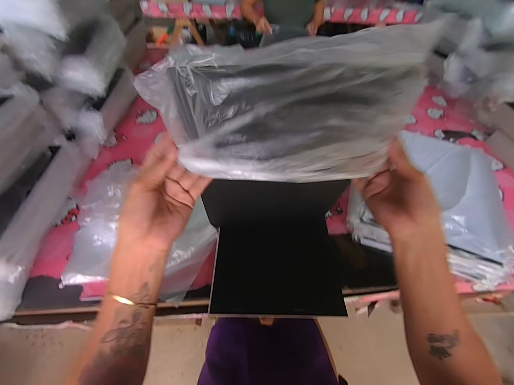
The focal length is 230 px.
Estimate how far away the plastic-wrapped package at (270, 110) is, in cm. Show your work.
Edges: (134, 85), (430, 53)
Physical size: about 29.1 cm
Size in pixels = sqrt((430 - 134)^2 + (85 - 53)^2) = 298 px
Distance from the camera = focal length * physical size / size in pixels = 230 * 29.1 / 298 = 22.5 cm
